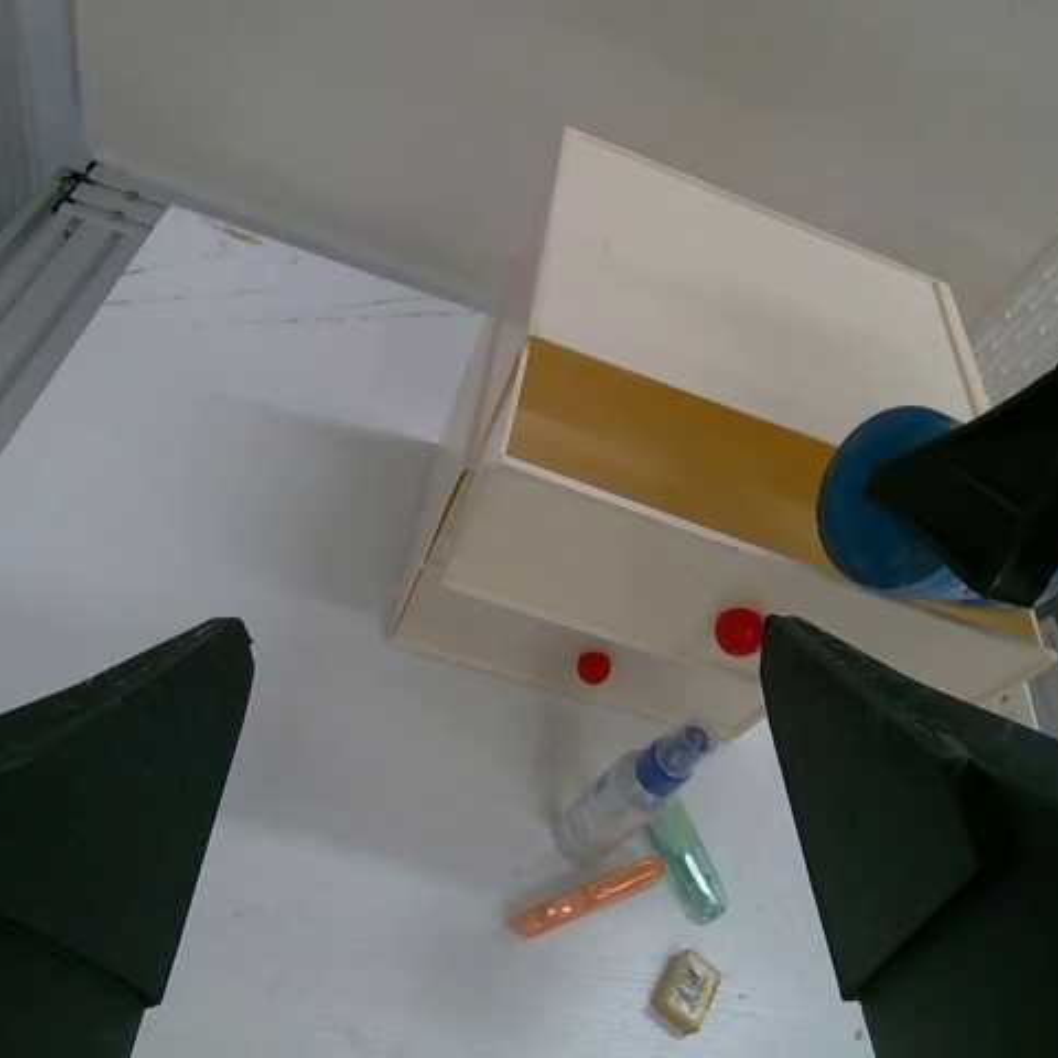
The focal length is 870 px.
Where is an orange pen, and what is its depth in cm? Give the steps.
Pixel: (631, 880)
Endpoints: (516, 929), (663, 866)
Size in the image = sqrt((663 - 516)^2 + (929 - 866)^2) = 160 px
Real size ≈ 8.4 cm
Distance = focal length * real size / size in the image = 870 * 8.4 / 160 = 45.7 cm
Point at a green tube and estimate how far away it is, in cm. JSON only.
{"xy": [675, 838], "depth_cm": 47.7}
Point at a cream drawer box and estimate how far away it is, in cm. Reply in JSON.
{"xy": [675, 364], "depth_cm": 34.1}
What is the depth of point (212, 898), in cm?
39.1
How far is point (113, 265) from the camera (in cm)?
61.2
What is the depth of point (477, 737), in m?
0.483
